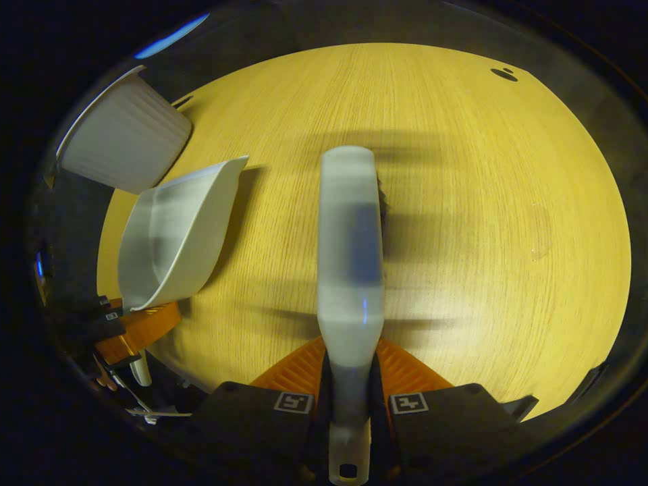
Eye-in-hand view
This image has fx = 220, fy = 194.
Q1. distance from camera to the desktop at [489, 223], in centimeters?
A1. 13

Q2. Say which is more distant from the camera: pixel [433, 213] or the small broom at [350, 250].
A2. pixel [433, 213]

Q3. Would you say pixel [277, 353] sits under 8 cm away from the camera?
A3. Nope.

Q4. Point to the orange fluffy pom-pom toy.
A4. Not in this picture.

